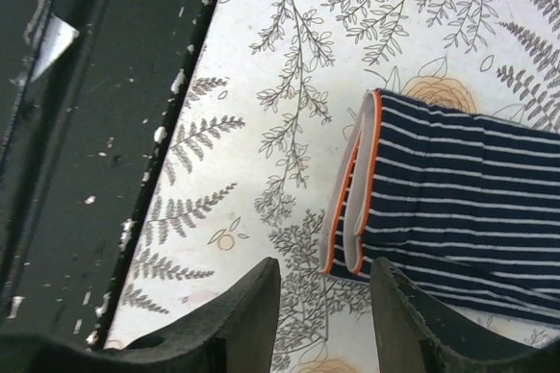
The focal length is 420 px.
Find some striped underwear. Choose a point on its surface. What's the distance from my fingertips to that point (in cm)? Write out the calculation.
Where the fingertips would meet: pixel (324, 267), depth ≈ 14.9 cm
Striped underwear: pixel (558, 231), depth ≈ 20.0 cm
Forward = object depth − fingertip depth = 20.0 − 14.9 = 5.1 cm
Right of the fingertips ≈ 11.3 cm
Down from the fingertips ≈ -1.1 cm
Distance = √(forward² + right² + down²) = √(5.1² + 11.3² + (-1.1)²) = 12.4 cm
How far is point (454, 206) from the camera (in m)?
0.185
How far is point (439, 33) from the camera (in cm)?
19.7
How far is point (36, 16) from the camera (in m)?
0.179
